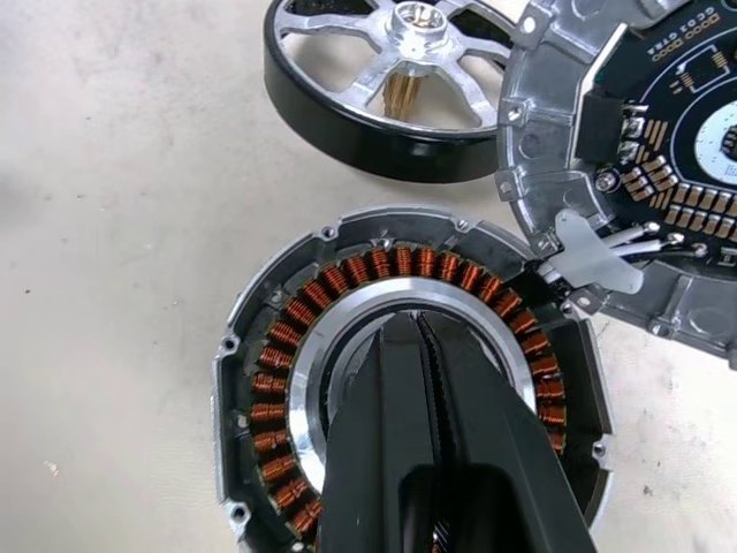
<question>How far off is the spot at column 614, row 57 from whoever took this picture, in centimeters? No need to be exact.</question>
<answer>9 cm</answer>
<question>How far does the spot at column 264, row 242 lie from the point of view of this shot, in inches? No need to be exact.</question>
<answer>5 in</answer>
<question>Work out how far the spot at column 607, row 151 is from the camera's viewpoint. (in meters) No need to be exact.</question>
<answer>0.10 m</answer>
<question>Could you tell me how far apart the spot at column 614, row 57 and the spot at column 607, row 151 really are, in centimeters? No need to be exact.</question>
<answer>2 cm</answer>
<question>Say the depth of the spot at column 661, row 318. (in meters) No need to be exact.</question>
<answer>0.10 m</answer>
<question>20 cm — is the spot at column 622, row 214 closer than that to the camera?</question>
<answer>Yes</answer>
